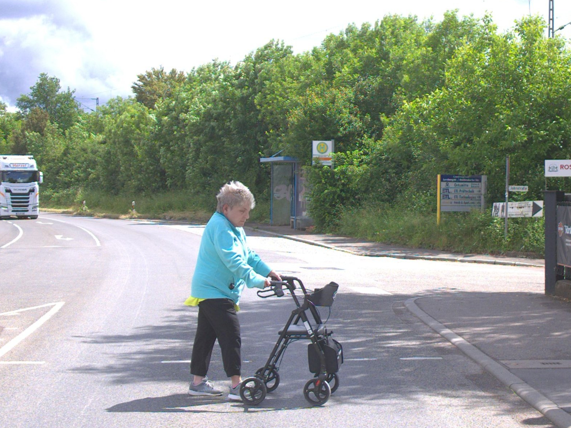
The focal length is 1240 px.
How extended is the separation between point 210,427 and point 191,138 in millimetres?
69520

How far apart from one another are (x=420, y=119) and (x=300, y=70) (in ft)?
51.1

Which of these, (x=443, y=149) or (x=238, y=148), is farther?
(x=238, y=148)

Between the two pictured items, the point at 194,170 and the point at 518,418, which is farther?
the point at 194,170

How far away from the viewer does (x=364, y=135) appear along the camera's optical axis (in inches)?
1812

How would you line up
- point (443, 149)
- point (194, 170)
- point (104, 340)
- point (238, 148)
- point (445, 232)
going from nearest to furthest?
point (104, 340) → point (445, 232) → point (443, 149) → point (238, 148) → point (194, 170)

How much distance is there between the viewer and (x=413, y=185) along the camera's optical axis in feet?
141

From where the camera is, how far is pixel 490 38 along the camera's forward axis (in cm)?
3533

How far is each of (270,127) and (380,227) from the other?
68.9 ft

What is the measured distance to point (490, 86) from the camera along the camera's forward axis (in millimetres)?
36329

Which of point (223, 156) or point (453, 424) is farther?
point (223, 156)

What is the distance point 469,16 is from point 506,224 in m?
9.71

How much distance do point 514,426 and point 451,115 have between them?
34.6m

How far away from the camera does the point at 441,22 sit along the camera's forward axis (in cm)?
5020

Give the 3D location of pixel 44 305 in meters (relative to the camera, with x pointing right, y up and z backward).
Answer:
(-3.20, -1.21, -16.47)

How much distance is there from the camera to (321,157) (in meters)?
46.5

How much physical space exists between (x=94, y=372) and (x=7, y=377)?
0.72 metres

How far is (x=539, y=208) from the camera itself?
33.9 m

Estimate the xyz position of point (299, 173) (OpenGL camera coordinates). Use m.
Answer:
(0.60, 1.69, -52.51)

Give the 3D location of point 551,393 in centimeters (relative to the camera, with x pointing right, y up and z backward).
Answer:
(192, -129, -891)

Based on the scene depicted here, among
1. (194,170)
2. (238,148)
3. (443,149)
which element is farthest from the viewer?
(194,170)

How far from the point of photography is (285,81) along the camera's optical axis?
2247 inches

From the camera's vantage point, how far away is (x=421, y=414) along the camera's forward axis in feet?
27.6
